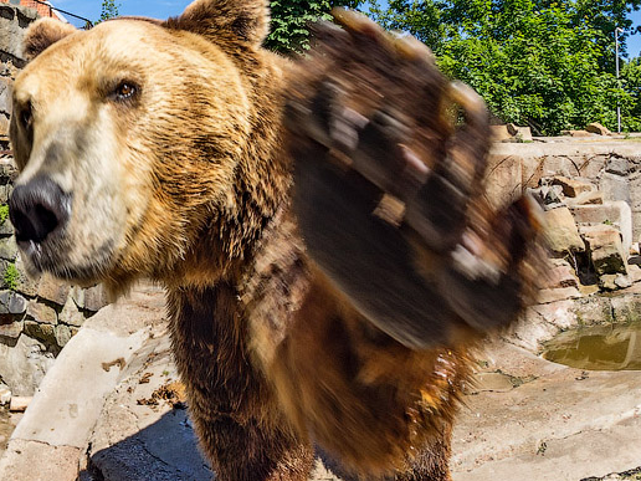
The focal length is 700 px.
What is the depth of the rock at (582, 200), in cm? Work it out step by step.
Opposite edges: (566, 201), (602, 196)
Real size: about 33.5 cm
Size in pixels = sqrt((602 - 566)^2 + (201 - 196)^2) = 36 px
Distance from the camera = focal length * real size / size in pixels = 700 * 33.5 / 36 = 651.4 cm
